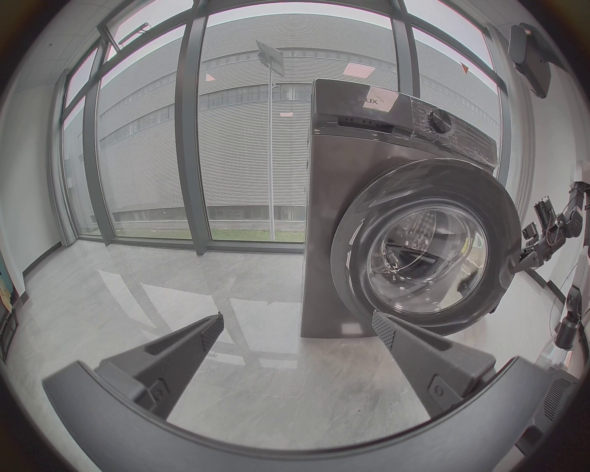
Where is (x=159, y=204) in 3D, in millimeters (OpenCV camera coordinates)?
(-1167, -270, 1117)

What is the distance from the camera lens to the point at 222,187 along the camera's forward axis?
3.563 feet

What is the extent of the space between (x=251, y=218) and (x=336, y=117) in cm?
101.9

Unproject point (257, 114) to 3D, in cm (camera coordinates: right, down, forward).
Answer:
(-24.0, -78.2, 86.2)

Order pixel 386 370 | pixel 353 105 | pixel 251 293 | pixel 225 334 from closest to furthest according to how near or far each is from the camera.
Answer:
1. pixel 353 105
2. pixel 386 370
3. pixel 225 334
4. pixel 251 293

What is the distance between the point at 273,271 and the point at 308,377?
664mm

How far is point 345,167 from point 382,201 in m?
0.106

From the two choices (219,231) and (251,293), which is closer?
(251,293)

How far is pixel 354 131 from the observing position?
0.275 metres

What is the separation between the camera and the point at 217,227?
48.44 inches

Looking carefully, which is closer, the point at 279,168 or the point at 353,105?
the point at 353,105

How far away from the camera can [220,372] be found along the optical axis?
448 millimetres

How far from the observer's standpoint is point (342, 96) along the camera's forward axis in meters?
0.243

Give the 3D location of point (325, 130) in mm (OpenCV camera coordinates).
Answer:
(61, -210, 280)

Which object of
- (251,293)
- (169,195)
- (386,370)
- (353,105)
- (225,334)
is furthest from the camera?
(169,195)

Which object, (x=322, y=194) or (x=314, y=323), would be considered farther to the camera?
(x=314, y=323)

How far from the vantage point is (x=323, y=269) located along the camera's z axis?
42.8cm

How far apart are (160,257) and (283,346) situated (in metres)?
1.230

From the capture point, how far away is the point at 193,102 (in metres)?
0.781

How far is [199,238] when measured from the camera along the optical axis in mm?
1124

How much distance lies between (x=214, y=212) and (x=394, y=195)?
3.975ft

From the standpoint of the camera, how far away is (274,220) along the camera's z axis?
3.882ft

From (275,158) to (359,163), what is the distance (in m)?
0.817
